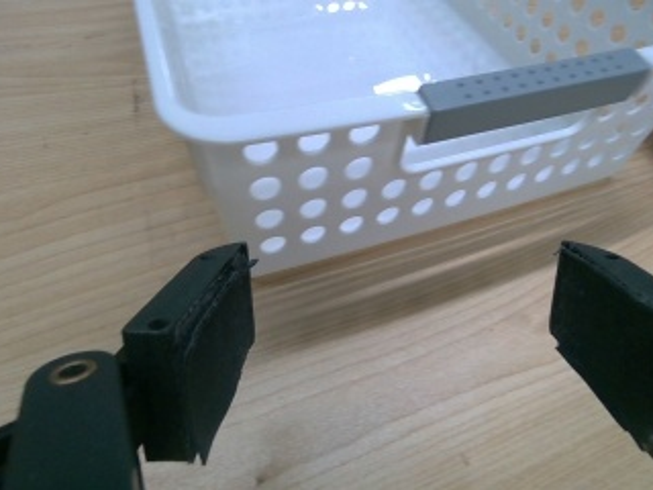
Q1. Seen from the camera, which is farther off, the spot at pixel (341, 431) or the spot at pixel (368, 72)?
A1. spot at pixel (368, 72)

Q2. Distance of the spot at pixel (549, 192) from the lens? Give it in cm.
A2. 20.1

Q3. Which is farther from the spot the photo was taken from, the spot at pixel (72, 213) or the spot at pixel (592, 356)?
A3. spot at pixel (72, 213)

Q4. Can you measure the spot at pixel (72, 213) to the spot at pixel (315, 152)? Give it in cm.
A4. 12.7

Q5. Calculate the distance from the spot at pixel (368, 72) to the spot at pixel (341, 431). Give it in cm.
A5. 20.2

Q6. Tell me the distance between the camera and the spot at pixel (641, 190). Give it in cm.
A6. 21.0

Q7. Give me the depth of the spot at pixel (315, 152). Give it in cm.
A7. 12.5

